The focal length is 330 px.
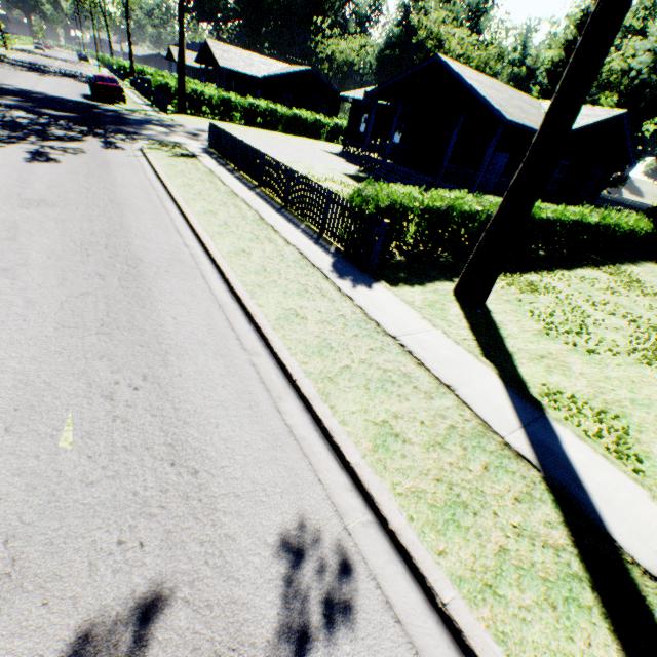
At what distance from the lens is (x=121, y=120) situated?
763 inches

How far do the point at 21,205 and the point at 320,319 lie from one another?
716 centimetres

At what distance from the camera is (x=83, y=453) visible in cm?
308

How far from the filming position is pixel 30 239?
238 inches

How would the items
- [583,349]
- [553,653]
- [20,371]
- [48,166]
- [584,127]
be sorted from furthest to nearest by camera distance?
[584,127] > [48,166] > [583,349] > [20,371] > [553,653]

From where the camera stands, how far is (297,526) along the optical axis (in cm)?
296

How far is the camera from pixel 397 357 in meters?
5.26

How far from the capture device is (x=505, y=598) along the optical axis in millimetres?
2727

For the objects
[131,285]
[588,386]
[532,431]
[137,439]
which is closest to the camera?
[137,439]

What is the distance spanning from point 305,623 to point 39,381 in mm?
3611

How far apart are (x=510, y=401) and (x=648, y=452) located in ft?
6.80

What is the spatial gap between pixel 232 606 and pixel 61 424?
2.39 metres

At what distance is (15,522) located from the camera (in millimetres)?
2539

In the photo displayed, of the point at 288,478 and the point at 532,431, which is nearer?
the point at 288,478

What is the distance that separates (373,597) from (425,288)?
664 centimetres

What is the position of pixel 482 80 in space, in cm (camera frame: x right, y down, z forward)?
(863, -1384, 1834)

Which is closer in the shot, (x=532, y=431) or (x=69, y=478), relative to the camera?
(x=69, y=478)

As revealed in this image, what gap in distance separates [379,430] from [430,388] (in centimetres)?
128

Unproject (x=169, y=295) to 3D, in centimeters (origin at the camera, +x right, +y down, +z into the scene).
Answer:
(-268, -56, 555)

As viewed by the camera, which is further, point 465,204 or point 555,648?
point 465,204

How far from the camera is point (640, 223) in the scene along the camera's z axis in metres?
17.0

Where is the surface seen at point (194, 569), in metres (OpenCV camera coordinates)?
(-1.04, 1.86, 2.54)

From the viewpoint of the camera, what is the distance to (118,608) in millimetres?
2268
